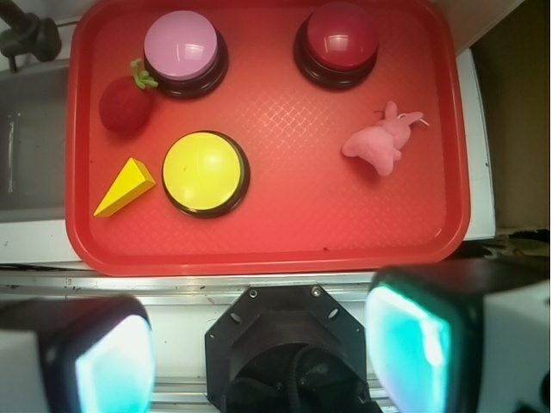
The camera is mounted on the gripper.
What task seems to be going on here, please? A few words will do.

Possibly pressing buttons or picking up objects

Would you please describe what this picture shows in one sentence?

A robot gripper's view looks down on a red tray beside a sink, holding three round buttons in pink, red and yellow, a yellow wedge-shaped block, a red fruit-like toy with a green top and a pink plush toy.

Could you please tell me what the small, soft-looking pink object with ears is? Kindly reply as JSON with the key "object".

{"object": "plush toy animal"}

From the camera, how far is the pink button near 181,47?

Roughly 26.4 centimeters.

